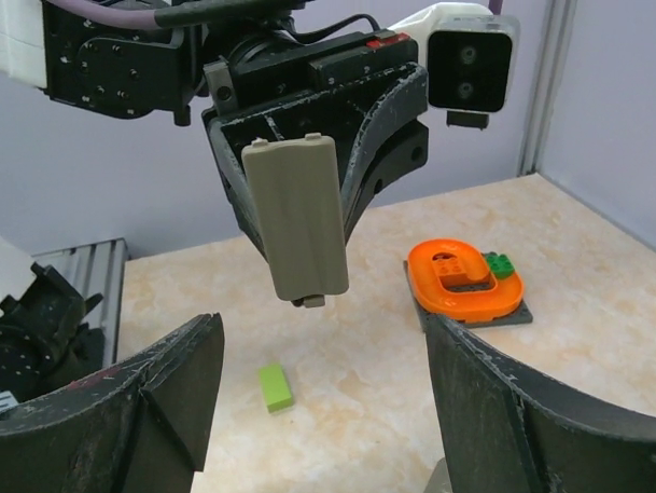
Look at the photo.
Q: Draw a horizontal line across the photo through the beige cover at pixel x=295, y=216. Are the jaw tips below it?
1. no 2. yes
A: 2
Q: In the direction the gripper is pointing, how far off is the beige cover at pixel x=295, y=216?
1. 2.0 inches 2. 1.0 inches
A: 2
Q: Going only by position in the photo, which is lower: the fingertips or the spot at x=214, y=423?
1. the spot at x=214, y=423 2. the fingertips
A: 1
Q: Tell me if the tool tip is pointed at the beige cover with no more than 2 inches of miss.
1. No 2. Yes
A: 2
